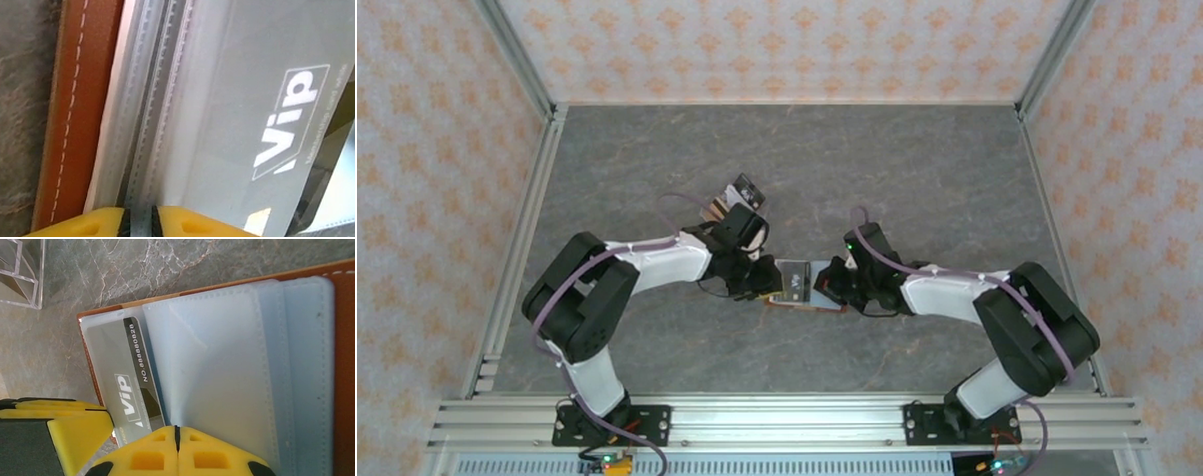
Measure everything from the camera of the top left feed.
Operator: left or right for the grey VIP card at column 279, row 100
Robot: Right.
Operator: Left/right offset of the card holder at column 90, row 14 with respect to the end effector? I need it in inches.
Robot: 0.3 inches to the left.
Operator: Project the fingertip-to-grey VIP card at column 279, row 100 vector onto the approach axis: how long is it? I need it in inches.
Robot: 0.6 inches.
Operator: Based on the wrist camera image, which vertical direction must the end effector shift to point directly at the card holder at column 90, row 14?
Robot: Up.
